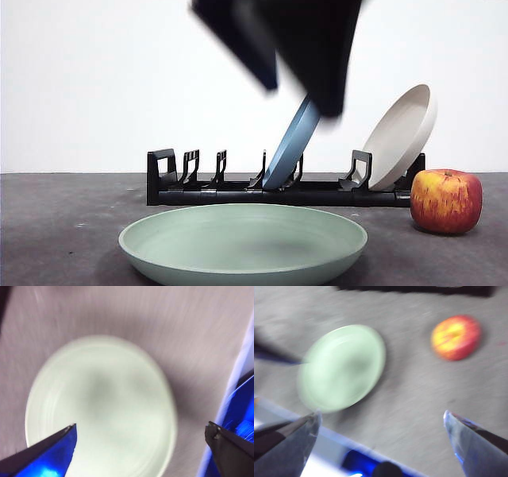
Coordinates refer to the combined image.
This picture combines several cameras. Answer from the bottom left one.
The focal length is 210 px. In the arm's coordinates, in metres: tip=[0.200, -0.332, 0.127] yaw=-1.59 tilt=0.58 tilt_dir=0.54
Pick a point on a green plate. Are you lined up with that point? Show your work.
Green plate: at (102, 415)
Where the gripper would land: (173, 422)
Error right in the picture ~ -0.095 m
Error up in the picture ~ 0.009 m
Picture right, in the arm's axes = (cos(yaw), sin(yaw)) = (cos(-1.59), sin(-1.59)) = (-0.019, -1.000)
Picture up, in the arm's axes = (-sin(yaw), cos(yaw)) = (1.000, -0.019)
Move = error right * picture right + error up * picture up = -0.095 * (-0.019, -1.000) + 0.009 * (1.000, -0.019) = (0.011, 0.095) m
Goal = tip + move = (0.200, -0.332) + (0.011, 0.095) = (0.211, -0.237) m
Length of the move = sqrt(0.011**2 + 0.095**2) = 0.096 m
Lined up (within 0.02 m)? 0.096 >= 0.02, so no
